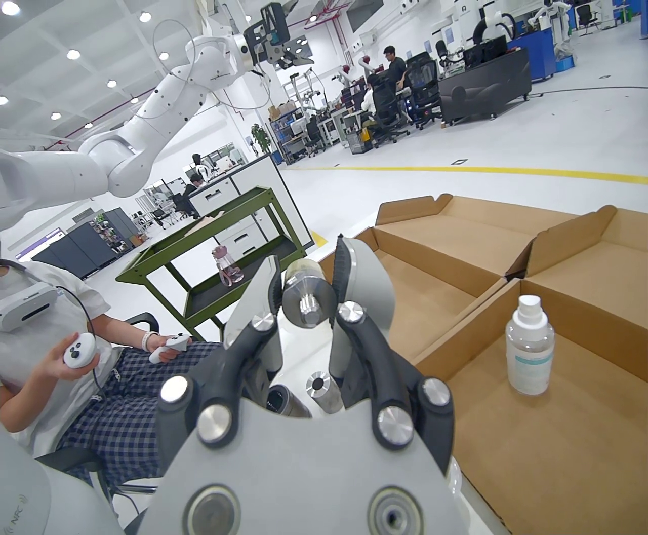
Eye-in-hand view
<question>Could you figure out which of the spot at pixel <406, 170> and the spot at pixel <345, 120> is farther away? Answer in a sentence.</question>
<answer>The farther one is the spot at pixel <345, 120>.</answer>
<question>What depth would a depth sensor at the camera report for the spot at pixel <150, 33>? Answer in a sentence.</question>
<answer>The depth is 4.46 metres.</answer>
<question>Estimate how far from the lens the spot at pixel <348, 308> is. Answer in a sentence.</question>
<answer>That's 0.09 metres.</answer>
